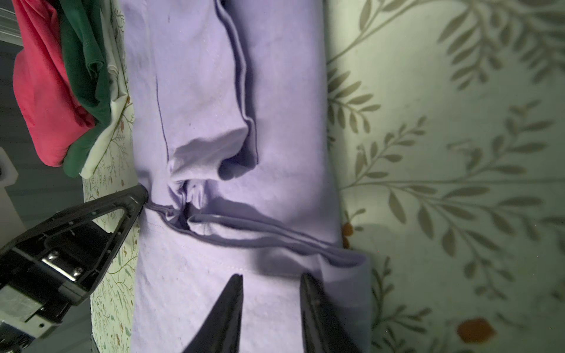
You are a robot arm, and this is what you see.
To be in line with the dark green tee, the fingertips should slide 214 millimetres left.
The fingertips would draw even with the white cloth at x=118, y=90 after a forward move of 201 millimetres.
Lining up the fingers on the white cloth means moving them 185 millimetres left and 62 millimetres up.
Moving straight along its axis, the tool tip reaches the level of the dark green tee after 216 millimetres.
